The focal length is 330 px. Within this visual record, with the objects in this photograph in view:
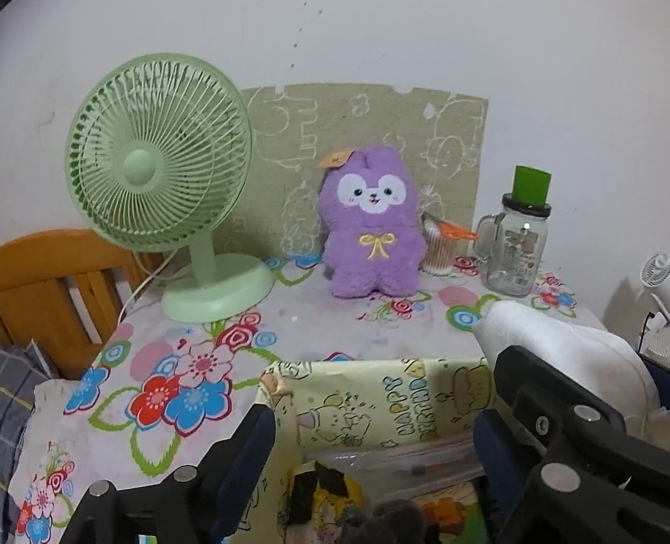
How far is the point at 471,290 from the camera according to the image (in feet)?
1.440

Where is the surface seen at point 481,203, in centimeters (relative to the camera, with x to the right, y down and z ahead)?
(24.5, -12.5, 51.1)

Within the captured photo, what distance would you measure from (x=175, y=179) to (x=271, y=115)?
0.775ft

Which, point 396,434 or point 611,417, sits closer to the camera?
point 611,417

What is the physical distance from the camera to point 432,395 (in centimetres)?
18.5

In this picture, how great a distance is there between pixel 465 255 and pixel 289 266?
11.49 inches

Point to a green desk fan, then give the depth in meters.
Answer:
[158, 166], 0.262 meters

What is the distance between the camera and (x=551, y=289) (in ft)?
1.448

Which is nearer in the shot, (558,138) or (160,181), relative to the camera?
(160,181)

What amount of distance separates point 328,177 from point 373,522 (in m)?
0.411

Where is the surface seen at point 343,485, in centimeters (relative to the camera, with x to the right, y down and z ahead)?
(0.2, 12.8, 16.7)

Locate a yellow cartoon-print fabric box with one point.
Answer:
[369,393]

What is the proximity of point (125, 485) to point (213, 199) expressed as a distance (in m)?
0.281

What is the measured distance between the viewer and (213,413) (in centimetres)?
26.3

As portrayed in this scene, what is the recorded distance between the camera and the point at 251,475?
3.07 inches

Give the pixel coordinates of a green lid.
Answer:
(531, 186)

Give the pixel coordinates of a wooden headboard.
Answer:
(47, 282)

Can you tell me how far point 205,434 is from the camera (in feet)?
0.793

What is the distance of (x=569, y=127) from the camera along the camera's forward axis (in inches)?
16.91

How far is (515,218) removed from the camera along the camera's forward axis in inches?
15.23

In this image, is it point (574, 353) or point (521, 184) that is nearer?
point (574, 353)
